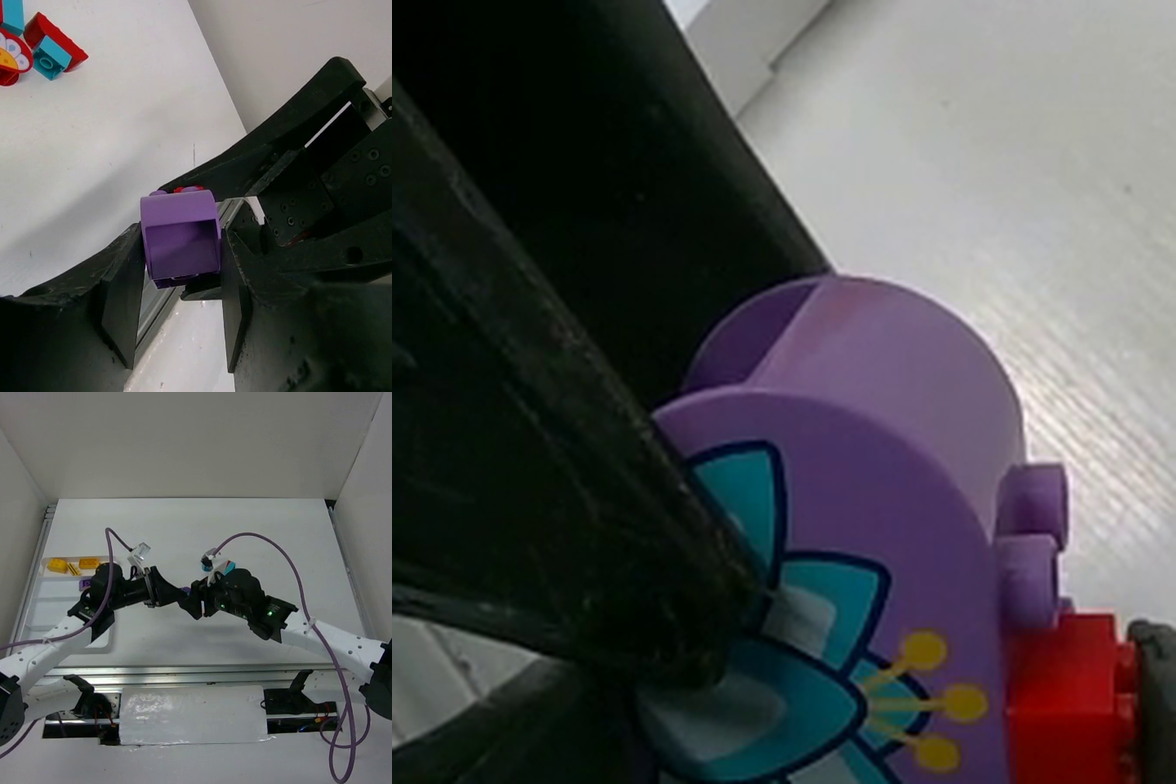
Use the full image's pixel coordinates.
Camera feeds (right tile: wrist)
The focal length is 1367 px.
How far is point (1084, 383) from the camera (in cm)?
36.1
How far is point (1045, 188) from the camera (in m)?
0.380
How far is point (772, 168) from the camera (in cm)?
41.4
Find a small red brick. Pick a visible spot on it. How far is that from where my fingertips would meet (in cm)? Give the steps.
Where the fingertips would meet: pixel (882, 654), depth ≈ 14.9 cm
Small red brick: pixel (1070, 727), depth ≈ 12.3 cm
Ahead = object depth − fingertip depth = 12.3 − 14.9 = -2.6 cm
Right of the fingertips ≈ 1.8 cm
Down from the fingertips ≈ 0.3 cm
Total distance = √(ahead² + right² + down²) = √((-2.6)² + 1.8² + 0.3²) = 3.2 cm
